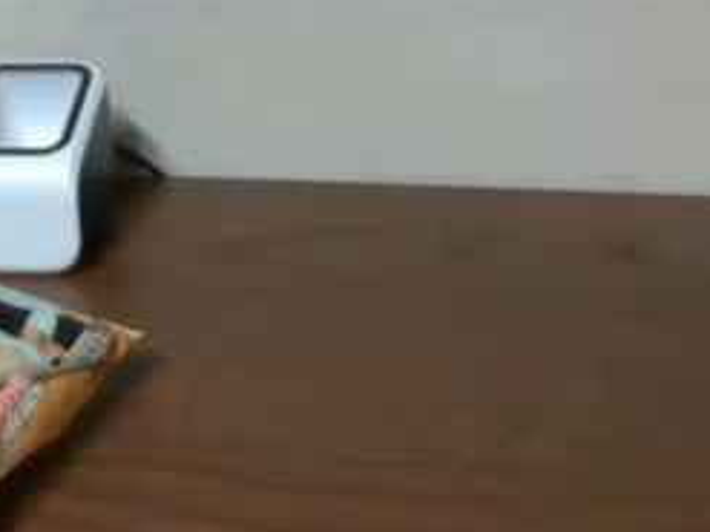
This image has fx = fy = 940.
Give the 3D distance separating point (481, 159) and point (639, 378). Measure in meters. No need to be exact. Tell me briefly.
The distance separating point (481, 159) and point (639, 378) is roughly 0.22 m.
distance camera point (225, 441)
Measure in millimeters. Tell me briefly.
Relative to the camera, point (225, 441) sits at a depth of 380 mm.
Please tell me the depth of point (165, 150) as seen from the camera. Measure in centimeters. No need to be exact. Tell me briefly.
Measured from the camera, point (165, 150) is 62 cm away.
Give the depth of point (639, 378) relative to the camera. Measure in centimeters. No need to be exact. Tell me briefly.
Point (639, 378) has a depth from the camera of 42 cm.
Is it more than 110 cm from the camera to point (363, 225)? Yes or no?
No.
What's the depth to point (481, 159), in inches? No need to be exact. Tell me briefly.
The range from the camera to point (481, 159) is 24 in.
